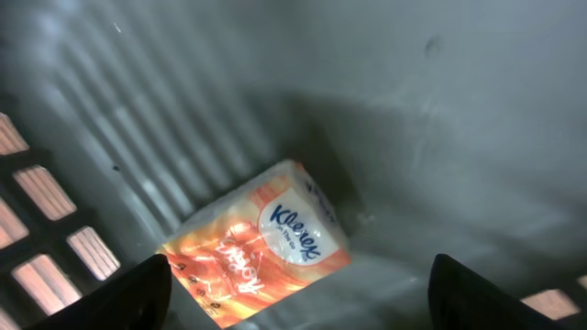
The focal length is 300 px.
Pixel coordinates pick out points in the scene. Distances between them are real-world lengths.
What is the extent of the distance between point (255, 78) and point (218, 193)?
6.2 cm

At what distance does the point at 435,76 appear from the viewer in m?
0.133

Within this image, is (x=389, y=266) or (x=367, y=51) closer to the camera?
(x=367, y=51)

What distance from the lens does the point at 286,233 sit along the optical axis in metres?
0.120

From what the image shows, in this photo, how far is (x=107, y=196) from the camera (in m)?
0.156

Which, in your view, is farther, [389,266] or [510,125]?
[389,266]

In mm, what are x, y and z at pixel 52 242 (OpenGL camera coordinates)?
(-106, -33, -128)

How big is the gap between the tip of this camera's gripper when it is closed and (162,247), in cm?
7.0

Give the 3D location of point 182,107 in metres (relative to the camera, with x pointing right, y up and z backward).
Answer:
(-0.056, 0.029, -0.149)

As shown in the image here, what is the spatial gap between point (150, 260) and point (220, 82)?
0.090 meters

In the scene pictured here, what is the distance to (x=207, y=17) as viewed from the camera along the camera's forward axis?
138 mm

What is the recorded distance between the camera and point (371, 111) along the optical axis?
14.0cm

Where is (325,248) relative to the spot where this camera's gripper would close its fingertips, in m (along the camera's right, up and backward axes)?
(0.013, 0.000, -0.025)

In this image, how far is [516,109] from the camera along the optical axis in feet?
0.433

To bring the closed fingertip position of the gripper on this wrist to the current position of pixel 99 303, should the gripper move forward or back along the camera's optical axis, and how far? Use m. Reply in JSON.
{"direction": "back", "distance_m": 0.031}

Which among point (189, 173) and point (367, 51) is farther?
point (189, 173)

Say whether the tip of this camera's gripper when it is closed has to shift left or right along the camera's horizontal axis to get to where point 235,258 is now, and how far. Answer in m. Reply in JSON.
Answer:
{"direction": "left", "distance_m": 0.024}

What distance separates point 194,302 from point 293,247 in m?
0.082

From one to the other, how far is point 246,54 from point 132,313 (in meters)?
0.113

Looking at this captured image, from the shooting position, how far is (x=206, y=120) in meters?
0.150

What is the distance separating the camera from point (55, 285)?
0.121 meters

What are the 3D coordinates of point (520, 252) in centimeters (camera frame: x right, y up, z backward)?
(10.8, -4.2, -14.2)

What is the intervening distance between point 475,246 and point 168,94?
171mm

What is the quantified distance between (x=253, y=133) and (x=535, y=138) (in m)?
0.131

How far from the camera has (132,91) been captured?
148mm
